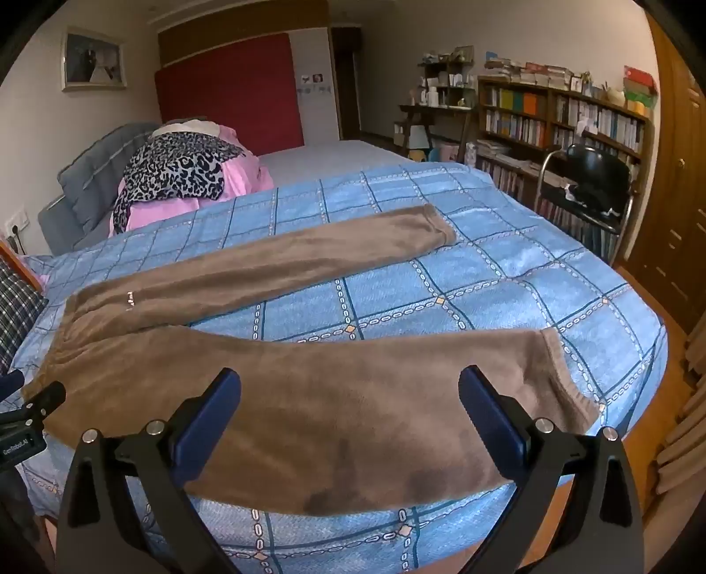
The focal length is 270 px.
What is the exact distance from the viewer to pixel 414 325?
0.340 meters

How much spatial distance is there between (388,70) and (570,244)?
4.508m

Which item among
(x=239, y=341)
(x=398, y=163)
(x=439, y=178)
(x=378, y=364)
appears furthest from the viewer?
(x=398, y=163)

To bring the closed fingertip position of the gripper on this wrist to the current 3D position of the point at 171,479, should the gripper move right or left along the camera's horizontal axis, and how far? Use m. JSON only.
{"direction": "left", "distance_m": 0.046}

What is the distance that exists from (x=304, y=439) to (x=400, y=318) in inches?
7.96

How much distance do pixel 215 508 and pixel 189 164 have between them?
124.2 centimetres

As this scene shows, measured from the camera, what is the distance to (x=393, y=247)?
487mm

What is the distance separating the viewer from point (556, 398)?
210 mm

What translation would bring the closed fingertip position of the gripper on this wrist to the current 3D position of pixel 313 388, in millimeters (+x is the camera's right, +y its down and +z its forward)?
(-38, 62, 136)

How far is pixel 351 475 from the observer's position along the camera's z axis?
196mm

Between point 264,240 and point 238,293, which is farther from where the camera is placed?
point 264,240

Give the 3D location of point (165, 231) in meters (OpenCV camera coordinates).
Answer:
(-0.554, -0.184, 0.671)

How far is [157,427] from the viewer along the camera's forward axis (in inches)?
2.45

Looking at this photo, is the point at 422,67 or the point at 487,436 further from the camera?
the point at 422,67

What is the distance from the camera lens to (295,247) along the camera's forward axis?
1.715ft

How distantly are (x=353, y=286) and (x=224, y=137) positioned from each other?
2.108 m

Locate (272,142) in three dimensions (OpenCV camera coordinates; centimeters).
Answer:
(-99.5, -193.9, 305.0)

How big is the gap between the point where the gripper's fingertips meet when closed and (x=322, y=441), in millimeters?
137

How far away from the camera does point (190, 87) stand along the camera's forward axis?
230.2 cm

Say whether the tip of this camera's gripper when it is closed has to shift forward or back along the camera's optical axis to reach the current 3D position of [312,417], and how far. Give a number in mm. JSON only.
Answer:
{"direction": "forward", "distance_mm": 110}

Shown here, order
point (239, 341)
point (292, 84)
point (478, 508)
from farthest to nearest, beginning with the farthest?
1. point (292, 84)
2. point (239, 341)
3. point (478, 508)

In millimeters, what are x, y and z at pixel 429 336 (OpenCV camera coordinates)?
(91, 49, 295)

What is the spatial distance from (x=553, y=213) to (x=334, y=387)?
224.7cm

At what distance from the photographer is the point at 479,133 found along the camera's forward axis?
2.116 meters

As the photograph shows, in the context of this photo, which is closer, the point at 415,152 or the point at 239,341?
the point at 239,341

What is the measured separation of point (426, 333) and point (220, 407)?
273mm

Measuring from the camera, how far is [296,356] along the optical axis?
0.306 m
